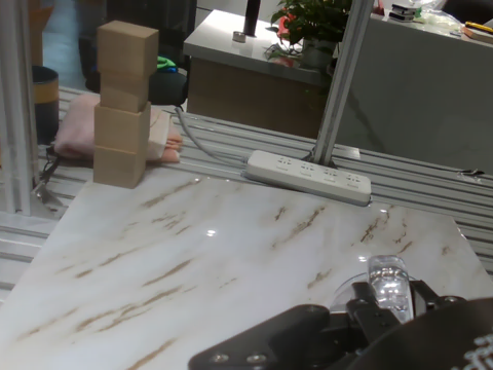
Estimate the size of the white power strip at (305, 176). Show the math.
Physical span: about 21.8 cm
Edge pixels: (248, 163), (370, 192)
Span in pixels = sqrt((370 - 248)^2 + (192 - 163)^2) = 125 px
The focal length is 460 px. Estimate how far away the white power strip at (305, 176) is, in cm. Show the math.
Depth = focal length * physical span / span in pixels = 460 * 21.8 / 125 = 80.2 cm
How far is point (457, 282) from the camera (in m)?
0.679
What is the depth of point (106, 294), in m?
0.509
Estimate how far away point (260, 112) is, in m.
2.228
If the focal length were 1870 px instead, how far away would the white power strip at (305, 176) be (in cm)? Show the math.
Depth = focal length * physical span / span in pixels = 1870 * 21.8 / 125 = 326.1 cm
